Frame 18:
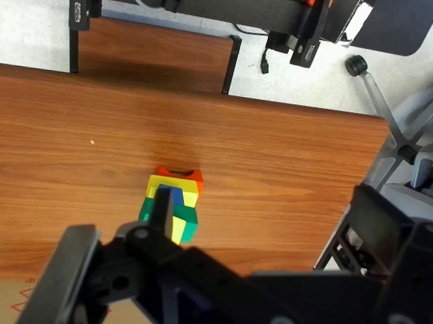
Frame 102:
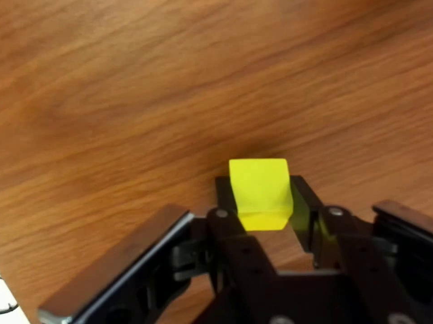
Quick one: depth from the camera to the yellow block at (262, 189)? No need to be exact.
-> 6 inches
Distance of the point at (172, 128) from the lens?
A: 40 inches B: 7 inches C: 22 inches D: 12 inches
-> B
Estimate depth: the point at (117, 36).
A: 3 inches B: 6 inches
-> B
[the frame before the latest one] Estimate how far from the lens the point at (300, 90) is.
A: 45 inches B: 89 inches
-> A
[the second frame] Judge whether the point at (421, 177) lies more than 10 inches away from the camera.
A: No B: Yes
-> A
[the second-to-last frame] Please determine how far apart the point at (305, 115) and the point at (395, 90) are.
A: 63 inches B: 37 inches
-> B
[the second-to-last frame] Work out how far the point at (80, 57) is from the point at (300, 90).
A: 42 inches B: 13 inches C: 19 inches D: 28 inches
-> D
